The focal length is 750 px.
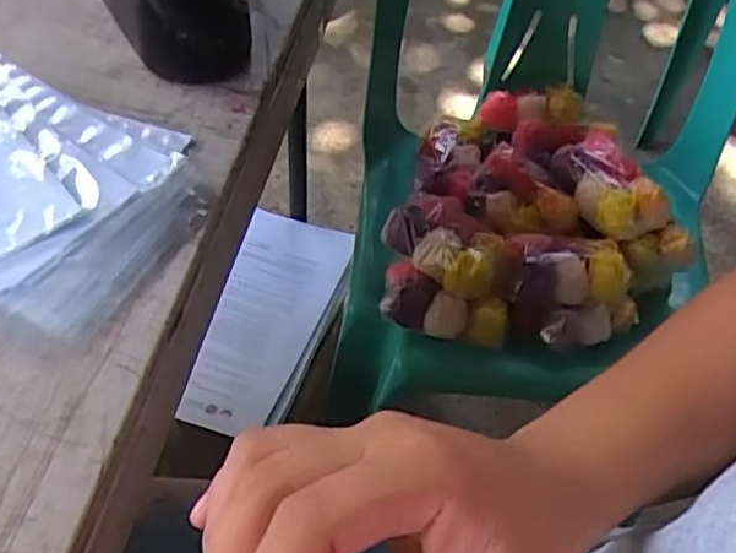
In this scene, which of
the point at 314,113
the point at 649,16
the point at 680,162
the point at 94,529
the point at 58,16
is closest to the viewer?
the point at 94,529

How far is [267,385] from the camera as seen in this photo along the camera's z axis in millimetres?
873

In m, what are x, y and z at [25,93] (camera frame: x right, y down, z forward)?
(-0.161, -0.086, 0.352)

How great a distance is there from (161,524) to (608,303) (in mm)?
437

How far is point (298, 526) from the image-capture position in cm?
19.1

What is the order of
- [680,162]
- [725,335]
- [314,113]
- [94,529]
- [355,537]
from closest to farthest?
[355,537]
[94,529]
[725,335]
[680,162]
[314,113]

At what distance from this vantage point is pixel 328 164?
1.402 metres

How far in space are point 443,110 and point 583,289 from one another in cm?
91.8

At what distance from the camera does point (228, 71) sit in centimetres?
39.0

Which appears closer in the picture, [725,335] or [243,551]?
[243,551]

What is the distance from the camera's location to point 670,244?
27.47 inches

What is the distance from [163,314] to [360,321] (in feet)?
1.282

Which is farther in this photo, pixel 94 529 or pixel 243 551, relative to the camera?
pixel 94 529

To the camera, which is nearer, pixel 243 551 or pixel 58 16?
pixel 243 551

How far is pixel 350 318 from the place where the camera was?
70.4 centimetres

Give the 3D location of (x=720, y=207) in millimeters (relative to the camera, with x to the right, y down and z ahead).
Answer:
(673, -131, 1427)

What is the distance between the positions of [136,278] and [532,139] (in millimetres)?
552

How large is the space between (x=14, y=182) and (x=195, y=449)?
543 millimetres

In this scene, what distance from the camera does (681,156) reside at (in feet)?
3.074

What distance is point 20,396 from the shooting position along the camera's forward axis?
278mm

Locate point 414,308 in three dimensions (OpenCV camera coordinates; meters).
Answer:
(0.042, 0.029, 0.673)

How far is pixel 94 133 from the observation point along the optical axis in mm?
345

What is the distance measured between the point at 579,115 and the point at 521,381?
314 mm
